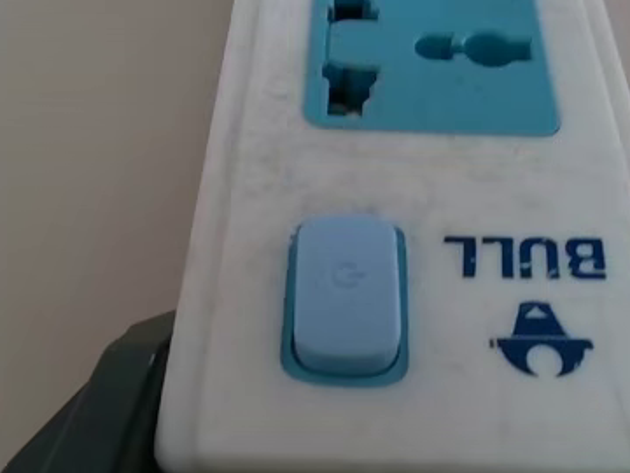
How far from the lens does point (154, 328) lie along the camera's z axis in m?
0.085

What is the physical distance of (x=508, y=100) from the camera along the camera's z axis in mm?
91

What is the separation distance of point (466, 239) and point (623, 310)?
0.019 meters

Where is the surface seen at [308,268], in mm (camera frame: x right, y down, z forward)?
(-1, 3, 72)

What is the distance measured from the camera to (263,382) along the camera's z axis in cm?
6.8

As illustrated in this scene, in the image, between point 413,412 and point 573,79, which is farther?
point 573,79

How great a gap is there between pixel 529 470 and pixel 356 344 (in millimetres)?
20

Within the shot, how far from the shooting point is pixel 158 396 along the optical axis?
73mm

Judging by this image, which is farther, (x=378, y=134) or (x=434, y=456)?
(x=378, y=134)

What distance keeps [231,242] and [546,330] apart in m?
0.036

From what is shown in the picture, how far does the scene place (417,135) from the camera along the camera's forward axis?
0.289 ft

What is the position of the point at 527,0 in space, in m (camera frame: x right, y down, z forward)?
(0.032, -0.035, 0.102)

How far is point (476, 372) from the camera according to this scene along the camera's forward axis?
0.068 meters

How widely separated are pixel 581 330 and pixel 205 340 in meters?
0.039

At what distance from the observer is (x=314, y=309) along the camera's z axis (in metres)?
0.069

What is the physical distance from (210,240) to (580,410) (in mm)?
44

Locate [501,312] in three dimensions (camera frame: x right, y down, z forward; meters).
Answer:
(0.020, 0.008, 0.072)

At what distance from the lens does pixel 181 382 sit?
69mm

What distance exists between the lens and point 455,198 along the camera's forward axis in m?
0.082
